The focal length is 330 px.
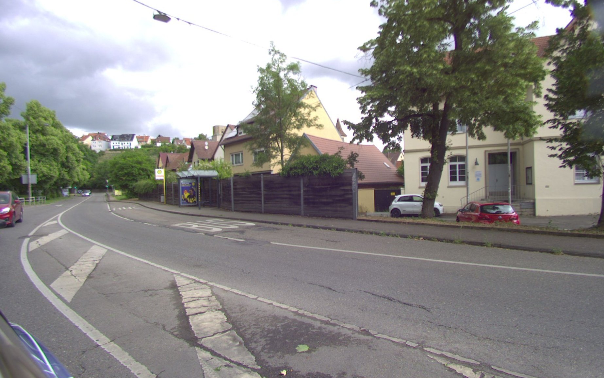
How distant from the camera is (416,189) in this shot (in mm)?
24643

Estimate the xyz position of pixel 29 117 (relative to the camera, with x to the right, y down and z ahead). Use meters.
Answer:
(-41.53, -10.54, 49.17)

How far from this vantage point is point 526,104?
41.1 ft

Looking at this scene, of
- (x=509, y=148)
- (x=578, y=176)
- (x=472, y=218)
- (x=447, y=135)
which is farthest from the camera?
(x=509, y=148)

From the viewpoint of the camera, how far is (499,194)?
920 inches

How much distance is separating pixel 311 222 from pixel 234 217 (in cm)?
474

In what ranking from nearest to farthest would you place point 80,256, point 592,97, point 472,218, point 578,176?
point 80,256 < point 592,97 < point 472,218 < point 578,176

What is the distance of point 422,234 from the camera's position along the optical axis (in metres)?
9.39

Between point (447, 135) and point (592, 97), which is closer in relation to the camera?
point (592, 97)

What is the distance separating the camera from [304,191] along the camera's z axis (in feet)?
50.2

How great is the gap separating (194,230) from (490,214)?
12068mm

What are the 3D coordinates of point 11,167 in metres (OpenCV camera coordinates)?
(-31.60, -2.27, 35.16)

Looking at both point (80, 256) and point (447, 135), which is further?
point (447, 135)

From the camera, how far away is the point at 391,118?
688 inches

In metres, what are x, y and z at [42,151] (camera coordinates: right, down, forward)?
(-38.72, -5.36, 48.22)

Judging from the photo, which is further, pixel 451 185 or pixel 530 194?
pixel 451 185

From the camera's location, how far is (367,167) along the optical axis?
32.7 metres

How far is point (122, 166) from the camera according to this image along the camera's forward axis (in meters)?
47.0

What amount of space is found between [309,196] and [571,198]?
15.8 m

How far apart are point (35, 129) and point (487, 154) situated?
192 feet

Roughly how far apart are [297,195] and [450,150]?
22.8 ft

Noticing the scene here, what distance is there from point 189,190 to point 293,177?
13.6 m

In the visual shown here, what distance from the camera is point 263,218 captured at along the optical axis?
15.4m
